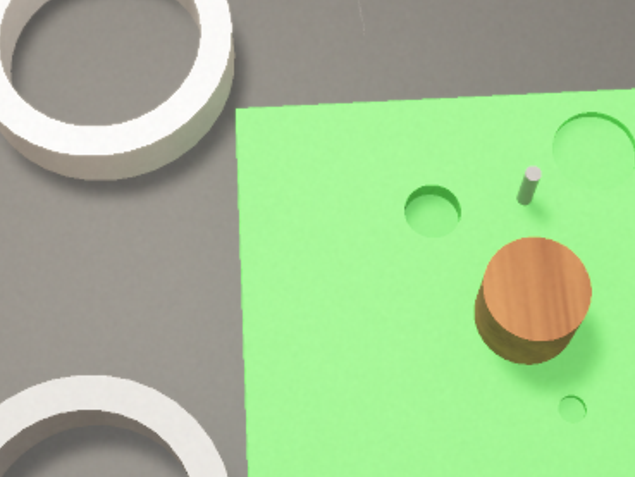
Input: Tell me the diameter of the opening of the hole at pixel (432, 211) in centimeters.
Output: 2.0 cm
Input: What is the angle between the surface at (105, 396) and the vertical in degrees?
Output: 90°
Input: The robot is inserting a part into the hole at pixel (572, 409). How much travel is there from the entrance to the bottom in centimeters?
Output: 0.3 cm
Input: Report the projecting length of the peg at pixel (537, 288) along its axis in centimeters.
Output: 3.0 cm
